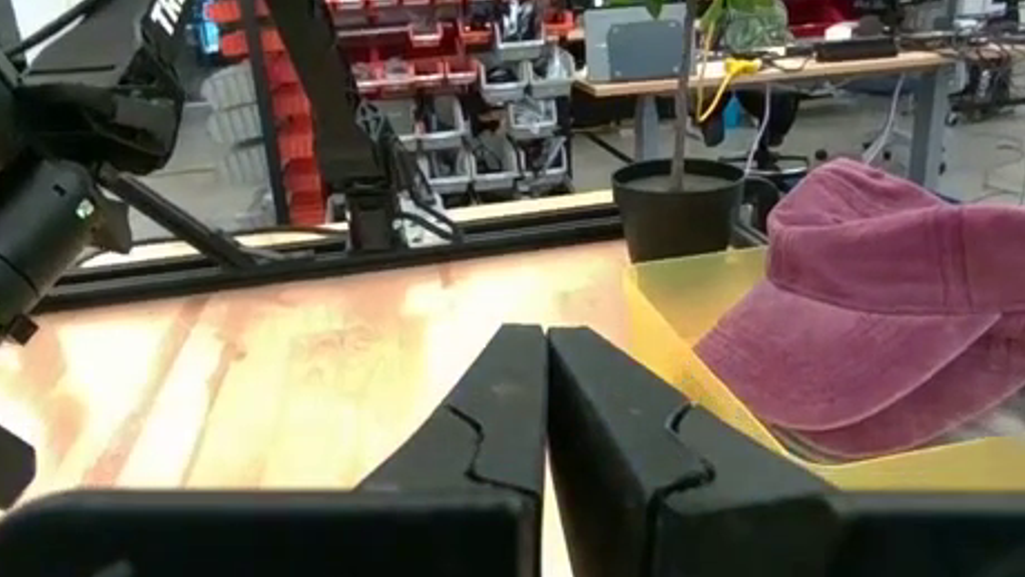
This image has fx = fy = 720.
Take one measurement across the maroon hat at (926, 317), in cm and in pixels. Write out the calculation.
Real size ≈ 17.4 cm
Edges: (844, 158), (975, 412)
Size in pixels = sqrt((975 - 844)^2 + (412 - 158)^2) = 286 px
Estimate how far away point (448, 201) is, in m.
2.50
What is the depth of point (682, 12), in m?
2.35
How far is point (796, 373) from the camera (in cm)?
38.7
